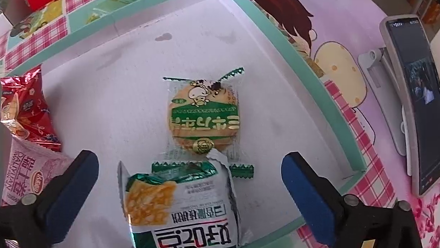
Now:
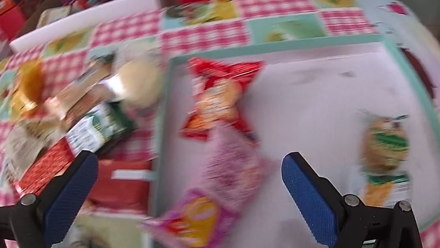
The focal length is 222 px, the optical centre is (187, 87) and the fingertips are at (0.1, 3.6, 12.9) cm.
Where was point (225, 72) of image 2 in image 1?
[20, 84]
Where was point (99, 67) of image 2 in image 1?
out of view
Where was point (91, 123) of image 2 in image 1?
out of view
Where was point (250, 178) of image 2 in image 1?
[35, 183]
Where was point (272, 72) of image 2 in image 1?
[83, 62]
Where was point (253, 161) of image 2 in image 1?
[37, 167]
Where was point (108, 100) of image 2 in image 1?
out of view
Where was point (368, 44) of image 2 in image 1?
out of view
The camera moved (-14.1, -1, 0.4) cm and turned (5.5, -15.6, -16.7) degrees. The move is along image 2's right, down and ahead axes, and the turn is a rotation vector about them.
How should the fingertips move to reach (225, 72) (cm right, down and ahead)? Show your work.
In image 1: (20, 84)
Lens distortion: too large to triangulate
Estimated depth ≈ 19.8 cm
Right of the camera = (x - centre x) × depth / focal length = (225 - 187) × 19.8 / 222 = 3.4 cm
Down from the camera = (y - centre y) × depth / focal length = (72 - 87) × 19.8 / 222 = -1.3 cm
From the fingertips = (right, down, depth) - fingertips = (3.4, -1.3, 19.8) - (0.1, 3.6, 12.9) = (3.3, -4.9, 6.9) cm
Between the fingers? no
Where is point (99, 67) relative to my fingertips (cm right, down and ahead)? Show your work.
In image 1: out of view, so can't triangulate
Estimated depth ≈ 26.6 cm
Right of the camera ≈ -11.2 cm
Down from the camera ≈ -2.5 cm
From the fingertips = (right, down, depth) - fingertips = (-11.2, -2.5, 26.6) - (0.1, 3.6, 12.9) = (-11.3, -6.1, 13.7) cm
Between the fingers? no
